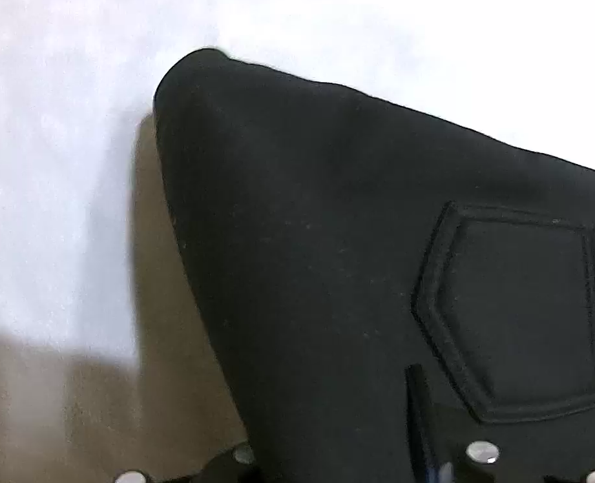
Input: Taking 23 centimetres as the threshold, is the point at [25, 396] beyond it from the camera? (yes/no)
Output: no
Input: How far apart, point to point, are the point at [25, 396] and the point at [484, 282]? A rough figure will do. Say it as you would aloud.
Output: seventeen centimetres
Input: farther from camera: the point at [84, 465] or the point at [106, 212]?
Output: the point at [106, 212]
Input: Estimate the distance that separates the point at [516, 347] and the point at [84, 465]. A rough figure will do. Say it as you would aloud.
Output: sixteen centimetres
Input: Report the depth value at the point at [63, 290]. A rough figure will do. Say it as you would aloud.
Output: thirteen centimetres
